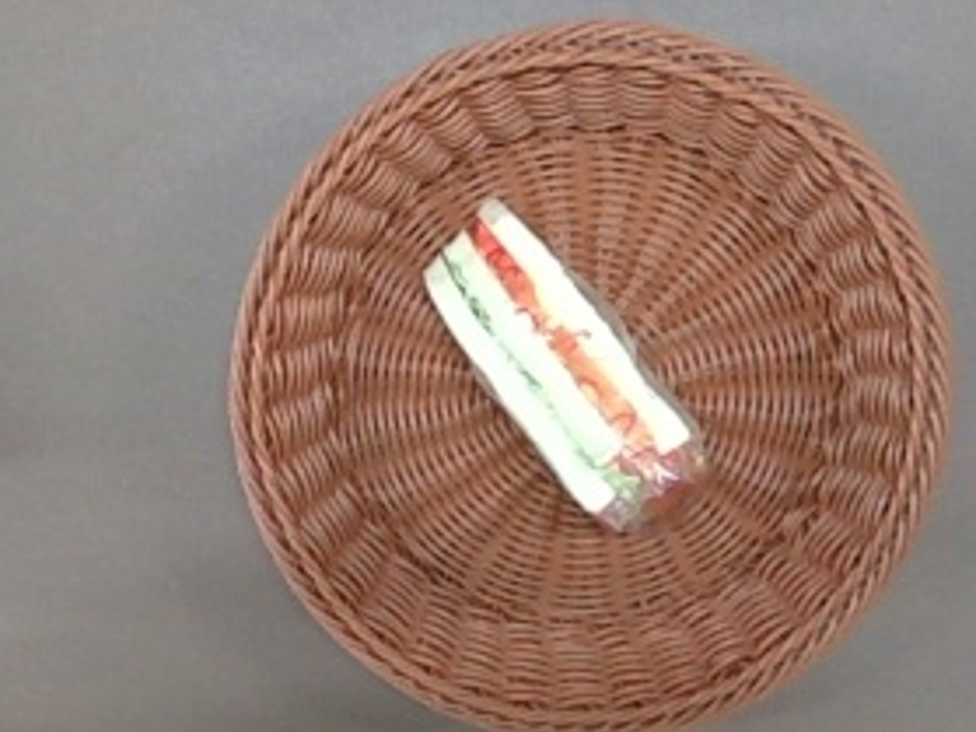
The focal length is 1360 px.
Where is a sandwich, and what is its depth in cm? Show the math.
Location: (561, 369)
Edge pixels: (504, 405), (613, 323)
Size in pixels = √((613 - 504)² + (405 - 323)²) = 136 px
True size ≈ 5.1 cm
Distance from the camera = focal length · true size / size in pixels = 1360 · 5.1 / 136 = 51.0 cm
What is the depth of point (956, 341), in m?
0.598
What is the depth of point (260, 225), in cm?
59.8
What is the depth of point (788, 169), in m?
0.552
